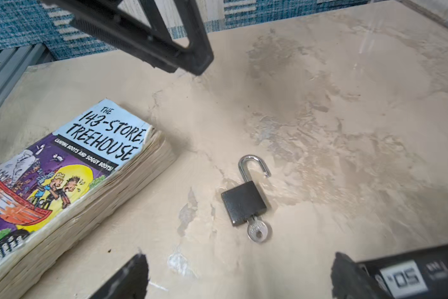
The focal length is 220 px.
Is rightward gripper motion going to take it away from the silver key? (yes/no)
no
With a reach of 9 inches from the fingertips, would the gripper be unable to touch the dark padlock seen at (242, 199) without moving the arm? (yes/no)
no
